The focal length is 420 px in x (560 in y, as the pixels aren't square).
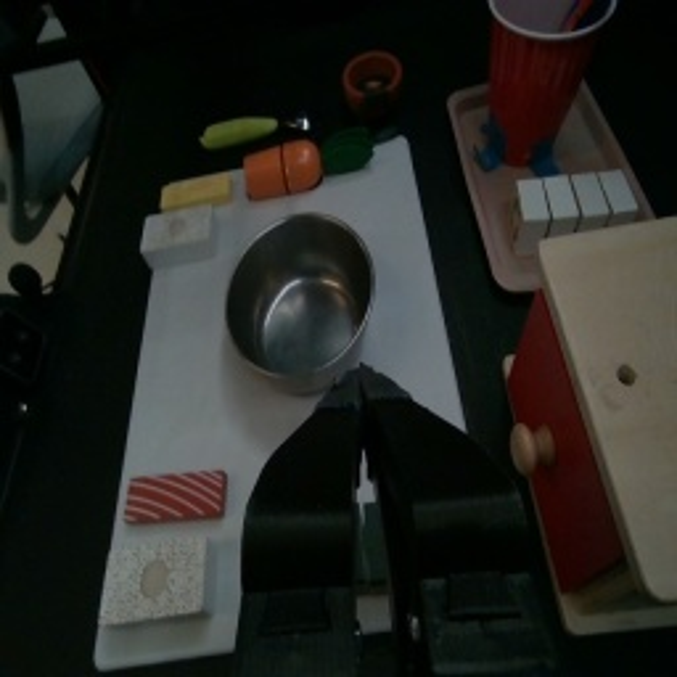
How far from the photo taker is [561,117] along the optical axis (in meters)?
0.379

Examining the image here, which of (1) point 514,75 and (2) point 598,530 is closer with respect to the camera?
(2) point 598,530

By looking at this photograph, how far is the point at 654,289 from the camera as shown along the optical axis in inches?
8.67

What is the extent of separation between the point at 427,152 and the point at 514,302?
166 millimetres

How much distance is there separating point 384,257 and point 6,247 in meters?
1.492

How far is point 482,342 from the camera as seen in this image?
0.342 m

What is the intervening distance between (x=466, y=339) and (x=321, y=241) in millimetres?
138

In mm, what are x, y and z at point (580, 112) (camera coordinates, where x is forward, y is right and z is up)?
(437, 255, 178)

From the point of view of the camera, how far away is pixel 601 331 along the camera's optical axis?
0.215 meters

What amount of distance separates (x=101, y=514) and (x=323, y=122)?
1.225ft

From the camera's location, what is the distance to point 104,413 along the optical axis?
1.162ft

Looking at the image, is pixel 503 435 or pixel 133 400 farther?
pixel 133 400

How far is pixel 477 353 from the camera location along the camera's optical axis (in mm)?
338

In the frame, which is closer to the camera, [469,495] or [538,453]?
[469,495]

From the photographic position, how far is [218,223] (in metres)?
0.432

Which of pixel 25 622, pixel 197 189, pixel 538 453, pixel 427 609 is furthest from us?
pixel 197 189

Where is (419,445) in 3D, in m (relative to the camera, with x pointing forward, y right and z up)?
(0.092, 0.017, -0.018)

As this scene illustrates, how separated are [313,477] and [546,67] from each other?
0.360 metres

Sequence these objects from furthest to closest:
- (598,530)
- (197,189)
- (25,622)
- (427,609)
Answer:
(197,189) > (25,622) > (598,530) > (427,609)

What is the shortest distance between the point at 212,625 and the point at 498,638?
0.844ft

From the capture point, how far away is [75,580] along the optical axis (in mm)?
297

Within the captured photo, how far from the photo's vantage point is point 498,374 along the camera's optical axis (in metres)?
0.328

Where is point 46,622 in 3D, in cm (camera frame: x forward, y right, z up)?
(28.7, -20.5, -15.0)
